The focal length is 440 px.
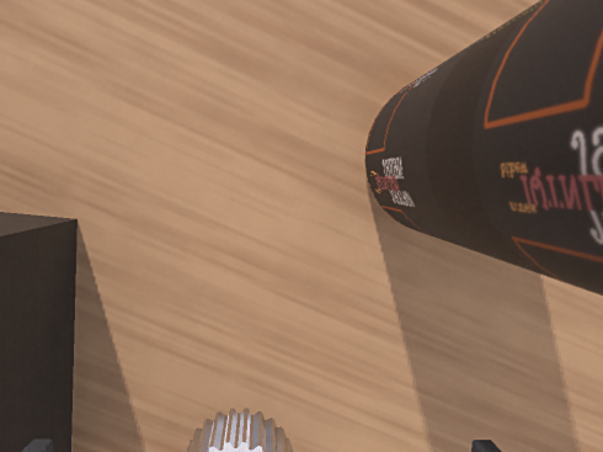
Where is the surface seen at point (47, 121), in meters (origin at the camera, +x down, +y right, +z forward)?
(-0.035, -0.086, 0.147)

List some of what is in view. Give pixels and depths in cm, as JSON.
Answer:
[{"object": "can", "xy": [547, 138], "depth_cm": 5.7}]

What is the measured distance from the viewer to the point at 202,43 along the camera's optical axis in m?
0.149

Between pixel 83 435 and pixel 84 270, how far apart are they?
6.5 centimetres

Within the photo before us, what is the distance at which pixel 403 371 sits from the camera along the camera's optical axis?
6.63 inches

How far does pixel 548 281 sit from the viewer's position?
0.169 metres

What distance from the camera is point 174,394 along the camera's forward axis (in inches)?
6.36

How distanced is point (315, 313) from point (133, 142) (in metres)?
0.089

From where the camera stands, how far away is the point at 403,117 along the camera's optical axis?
117 millimetres

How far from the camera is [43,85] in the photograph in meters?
0.146

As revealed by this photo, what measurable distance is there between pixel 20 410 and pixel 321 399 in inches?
3.98

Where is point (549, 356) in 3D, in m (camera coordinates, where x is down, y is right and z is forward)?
(0.050, 0.094, 0.173)

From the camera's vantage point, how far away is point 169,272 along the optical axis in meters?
0.157

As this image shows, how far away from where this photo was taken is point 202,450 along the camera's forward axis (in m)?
0.144
